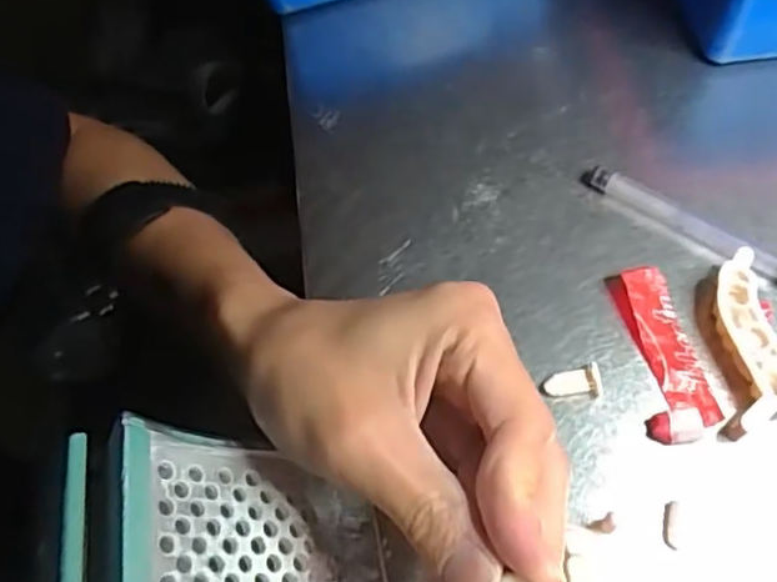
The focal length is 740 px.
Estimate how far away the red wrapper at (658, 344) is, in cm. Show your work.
Endpoints: (619, 273), (692, 441)
Real span ≈ 6.7 cm
Apparent span = √((692 − 619)² + (441 − 273)²) = 183 px
Depth = focal length × real span / apparent span = 740 × 6.7 / 183 = 27.1 cm
